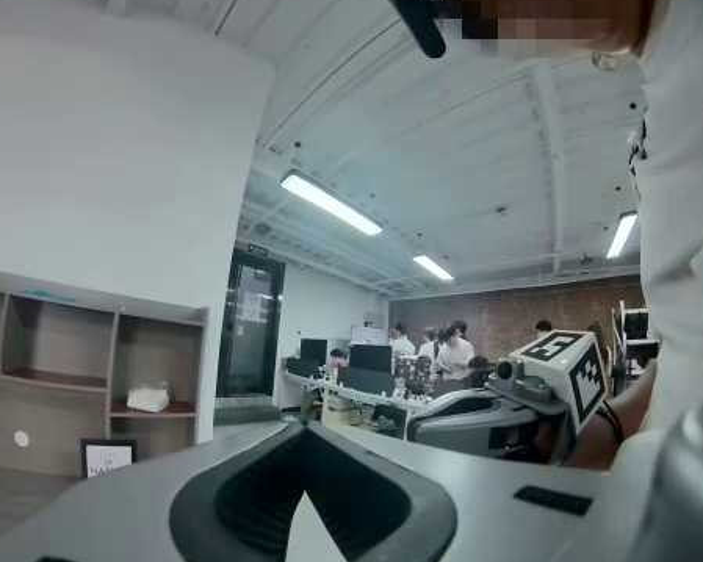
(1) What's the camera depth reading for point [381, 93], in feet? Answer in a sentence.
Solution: Point [381, 93] appears at a camera distance of 4.8 feet.
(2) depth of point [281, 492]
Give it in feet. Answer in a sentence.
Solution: The distance from the camera to point [281, 492] is 0.2 feet.
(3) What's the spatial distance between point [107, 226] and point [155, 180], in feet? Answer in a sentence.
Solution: Point [107, 226] and point [155, 180] sit about 0.8 feet from each other.
